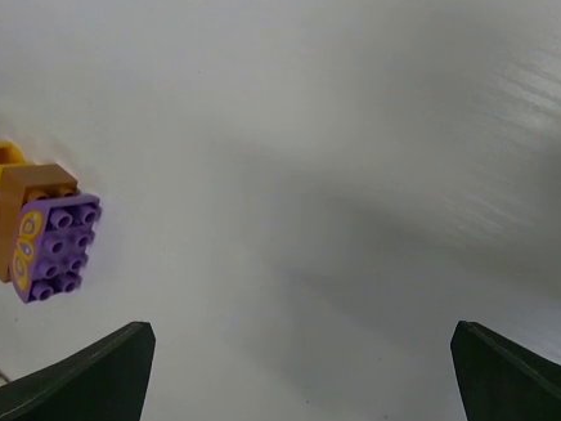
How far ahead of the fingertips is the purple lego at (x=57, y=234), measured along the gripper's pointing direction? 10.1 cm
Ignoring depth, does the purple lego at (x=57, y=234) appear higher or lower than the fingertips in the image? higher
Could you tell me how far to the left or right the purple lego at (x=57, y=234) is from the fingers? 12.7 cm left
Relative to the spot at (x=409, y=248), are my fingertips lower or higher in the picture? lower
